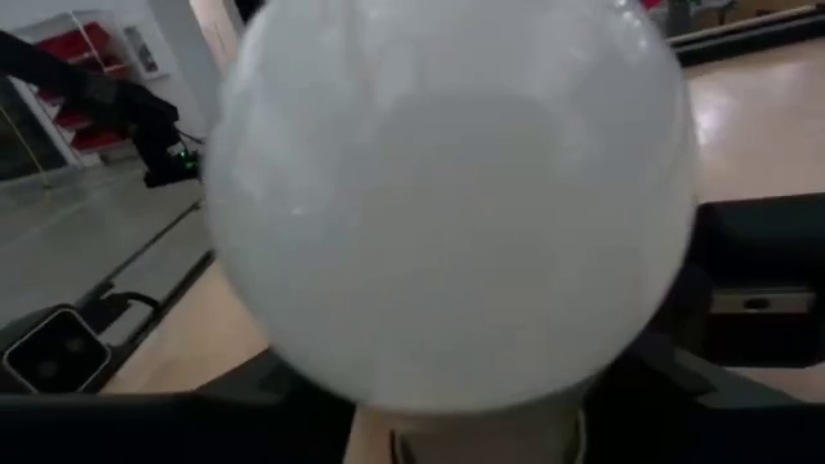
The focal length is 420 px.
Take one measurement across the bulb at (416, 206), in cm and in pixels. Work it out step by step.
True size ≈ 6.3 cm
Endpoints: (210, 206), (692, 206)
Size in pixels = 692 - 210 = 482 px
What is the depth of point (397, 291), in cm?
5.1
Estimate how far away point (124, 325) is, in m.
0.284
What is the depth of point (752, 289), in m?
0.127
